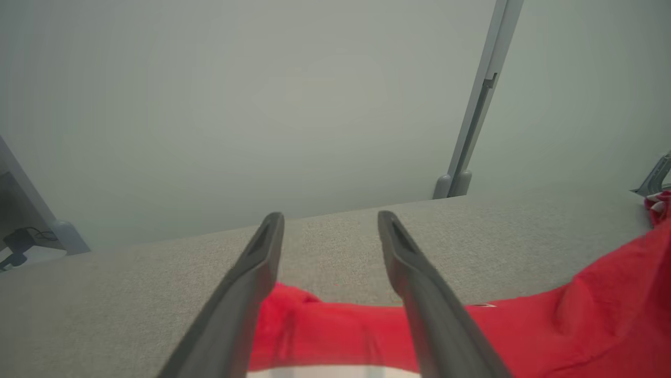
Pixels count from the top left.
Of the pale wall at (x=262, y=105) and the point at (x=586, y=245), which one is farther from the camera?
the pale wall at (x=262, y=105)
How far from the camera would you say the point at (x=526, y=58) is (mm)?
578 mm
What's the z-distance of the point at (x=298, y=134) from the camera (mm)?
547 mm
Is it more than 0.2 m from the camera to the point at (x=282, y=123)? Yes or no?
yes
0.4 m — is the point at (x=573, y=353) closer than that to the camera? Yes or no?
yes
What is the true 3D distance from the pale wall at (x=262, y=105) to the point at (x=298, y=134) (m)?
0.090 m
